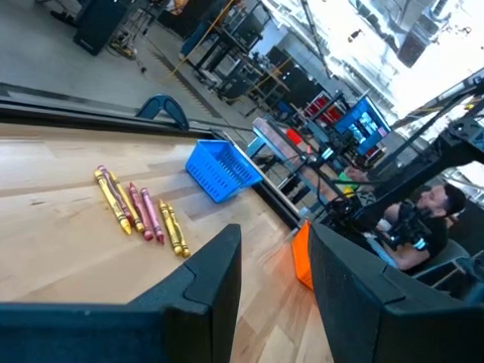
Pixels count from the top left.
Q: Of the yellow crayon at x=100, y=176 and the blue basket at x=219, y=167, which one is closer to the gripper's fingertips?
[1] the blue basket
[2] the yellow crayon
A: 2
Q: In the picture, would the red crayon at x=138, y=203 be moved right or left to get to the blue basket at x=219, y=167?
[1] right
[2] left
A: 1
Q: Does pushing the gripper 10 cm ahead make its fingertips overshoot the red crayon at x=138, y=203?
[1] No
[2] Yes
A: 1
